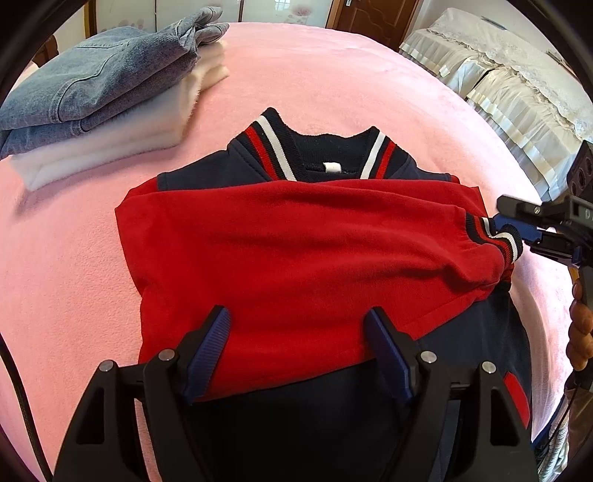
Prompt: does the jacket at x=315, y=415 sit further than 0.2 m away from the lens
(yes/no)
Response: No.

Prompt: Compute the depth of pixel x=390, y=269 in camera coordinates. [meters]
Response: 0.117 m.

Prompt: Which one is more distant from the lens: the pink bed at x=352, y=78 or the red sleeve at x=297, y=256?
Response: The pink bed.

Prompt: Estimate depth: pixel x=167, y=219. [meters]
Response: 0.112 m.

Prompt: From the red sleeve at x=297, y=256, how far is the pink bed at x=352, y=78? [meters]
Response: 0.385 m.

